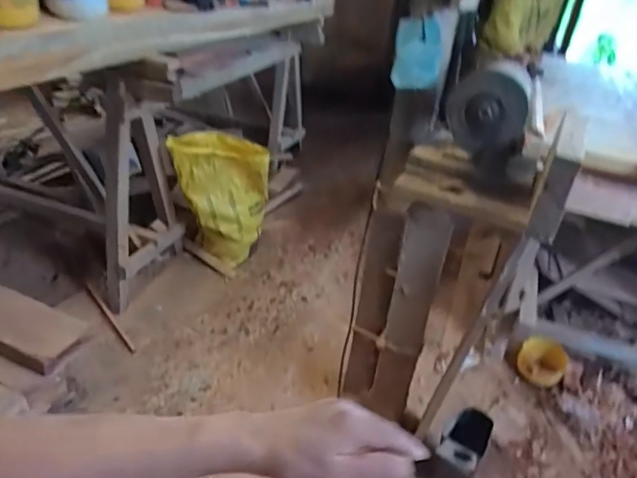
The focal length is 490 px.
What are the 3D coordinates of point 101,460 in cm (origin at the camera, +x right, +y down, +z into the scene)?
(-15.7, 16.0, 35.4)

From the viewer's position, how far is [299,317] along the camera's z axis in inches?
73.10

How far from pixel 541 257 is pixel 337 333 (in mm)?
958

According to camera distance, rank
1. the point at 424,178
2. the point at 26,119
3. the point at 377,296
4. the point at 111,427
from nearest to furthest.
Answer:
the point at 111,427 < the point at 424,178 < the point at 377,296 < the point at 26,119

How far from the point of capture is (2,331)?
131.7 centimetres

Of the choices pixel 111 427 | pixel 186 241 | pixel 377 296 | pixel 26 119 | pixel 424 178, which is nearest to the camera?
pixel 111 427

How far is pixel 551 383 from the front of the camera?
185.1 centimetres

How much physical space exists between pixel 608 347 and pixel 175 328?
5.558 feet

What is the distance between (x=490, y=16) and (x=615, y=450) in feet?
6.852

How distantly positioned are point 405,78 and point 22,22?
83.4 centimetres

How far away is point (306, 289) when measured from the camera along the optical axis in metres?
2.052

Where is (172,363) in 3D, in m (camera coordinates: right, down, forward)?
(-0.483, 0.415, 1.628)

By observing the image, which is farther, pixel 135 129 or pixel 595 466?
pixel 135 129

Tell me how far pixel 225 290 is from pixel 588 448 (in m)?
1.379

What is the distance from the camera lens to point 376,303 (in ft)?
4.832

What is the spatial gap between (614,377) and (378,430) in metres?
1.866

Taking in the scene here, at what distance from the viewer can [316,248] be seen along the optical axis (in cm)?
228.5

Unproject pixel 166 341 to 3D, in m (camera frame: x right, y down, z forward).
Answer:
(-0.532, 0.360, 1.716)

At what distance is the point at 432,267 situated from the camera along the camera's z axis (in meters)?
1.269

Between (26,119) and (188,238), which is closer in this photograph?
(188,238)

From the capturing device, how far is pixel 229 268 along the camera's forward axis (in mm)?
2045

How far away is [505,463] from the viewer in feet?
5.048

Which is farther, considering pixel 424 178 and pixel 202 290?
pixel 202 290
